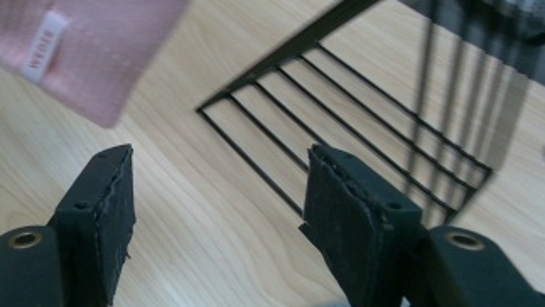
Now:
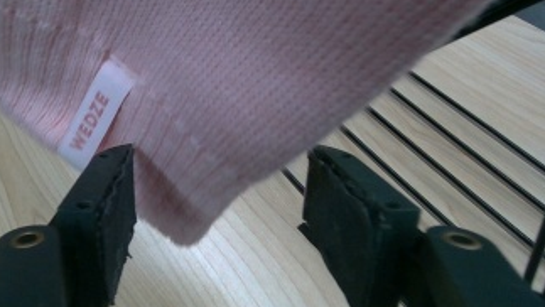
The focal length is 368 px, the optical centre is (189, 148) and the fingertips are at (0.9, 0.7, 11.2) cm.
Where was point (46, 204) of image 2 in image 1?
[4, 174]
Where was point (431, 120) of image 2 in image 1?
[347, 93]
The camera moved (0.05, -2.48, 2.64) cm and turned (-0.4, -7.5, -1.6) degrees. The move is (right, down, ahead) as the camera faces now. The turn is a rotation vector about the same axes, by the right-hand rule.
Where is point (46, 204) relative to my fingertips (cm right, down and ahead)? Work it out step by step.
Match in image 1: (4, 174)
Lens distortion: small
With the camera's turn undone = (4, 174) rotated by (0.4, 7.5, 1.6) degrees = (60, 166)
Parallax in y = 166 − 204 = -38 px
Pixels from centre = 166 − 148 = 18 px
Depth = (focal length × move down − pixels from centre × move ahead) / parallax = (368 × (-2.48) − 18 × 2.64) / (-38) = (-912.64 − 47.52) / (-38) = -960.16 / (-38) = 25.3 cm
Right of the camera = (x − centre x) × depth / focal length = (46 − 189) × 25.3 / 368 = -9.8 cm
Down from the camera = (y − centre y) × depth / focal length = (204 − 148) × 25.3 / 368 = 3.9 cm
Offset = (right, down, depth) − fingertips = (-9.8, 3.9, 25.3) − (0.9, 0.7, 11.2) = (-10.7, 3.2, 14.1) cm
If I closed now, would that point be between the fingertips? no
